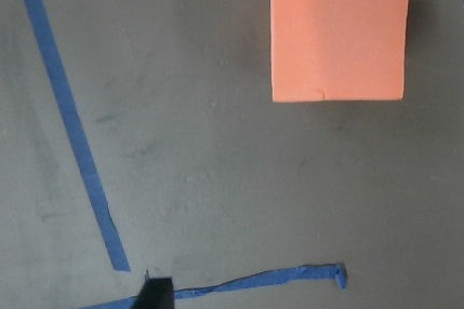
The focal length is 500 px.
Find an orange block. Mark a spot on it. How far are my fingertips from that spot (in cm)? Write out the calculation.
Where the fingertips would meet: at (324, 286), depth ≈ 16.0 cm
Orange block: at (339, 16), depth ≈ 22.2 cm
Ahead = object depth - fingertip depth = 22.2 - 16.0 = 6.2 cm
Right of the fingertips ≈ 1.1 cm
Down from the fingertips ≈ -9.7 cm
Total distance = sqrt(ahead^2 + right^2 + down^2) = sqrt(6.2^2 + 1.1^2 + (-9.7)^2) = 11.6 cm
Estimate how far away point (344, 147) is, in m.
0.298
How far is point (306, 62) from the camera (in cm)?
22.7
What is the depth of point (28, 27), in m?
0.279
